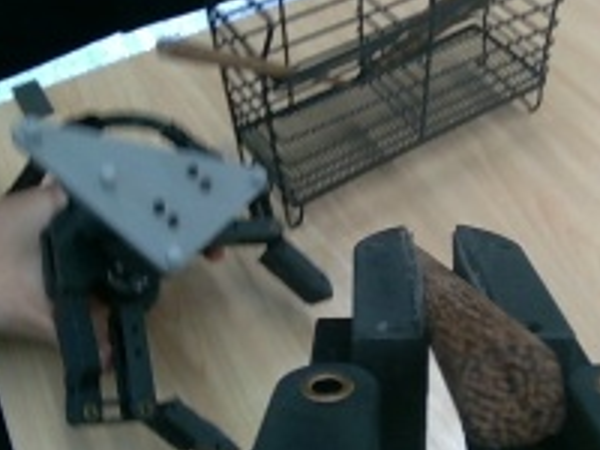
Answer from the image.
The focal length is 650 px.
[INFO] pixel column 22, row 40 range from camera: 51 inches
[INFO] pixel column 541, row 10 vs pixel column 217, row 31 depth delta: 6 inches
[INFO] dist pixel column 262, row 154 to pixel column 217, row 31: 3 inches
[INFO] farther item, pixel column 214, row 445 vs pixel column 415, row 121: Pixel column 415, row 121
